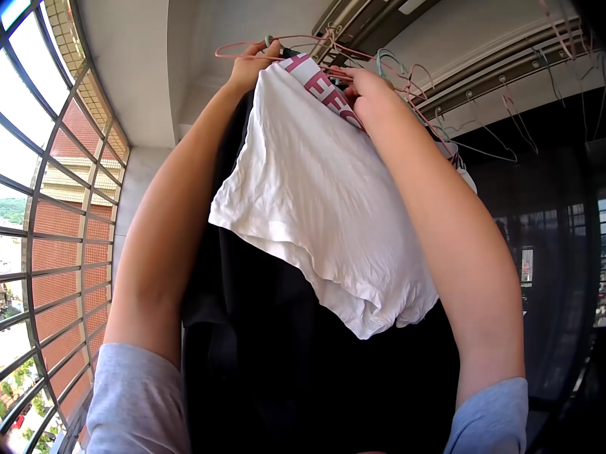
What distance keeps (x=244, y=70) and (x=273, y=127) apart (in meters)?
0.134

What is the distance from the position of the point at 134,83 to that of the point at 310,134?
818 millimetres

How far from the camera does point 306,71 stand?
0.236 metres

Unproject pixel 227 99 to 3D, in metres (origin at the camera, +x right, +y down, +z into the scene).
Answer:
(-0.086, -0.149, 0.231)

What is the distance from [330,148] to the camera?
9.44 inches

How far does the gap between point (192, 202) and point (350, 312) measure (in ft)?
0.573

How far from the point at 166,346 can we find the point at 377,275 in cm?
19.7

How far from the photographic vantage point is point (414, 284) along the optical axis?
250 millimetres

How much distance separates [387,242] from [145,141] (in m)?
1.354

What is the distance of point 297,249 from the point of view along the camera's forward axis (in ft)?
0.579

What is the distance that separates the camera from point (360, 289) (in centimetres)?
20.5

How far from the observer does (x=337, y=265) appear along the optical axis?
8.05 inches

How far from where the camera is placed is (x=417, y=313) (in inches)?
9.62

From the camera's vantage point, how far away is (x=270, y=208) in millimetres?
175

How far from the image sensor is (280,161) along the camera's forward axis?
0.192 meters

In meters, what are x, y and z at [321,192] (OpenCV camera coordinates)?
(0.018, -0.033, 0.220)

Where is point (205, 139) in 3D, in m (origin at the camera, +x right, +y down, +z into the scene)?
(-0.097, -0.087, 0.208)
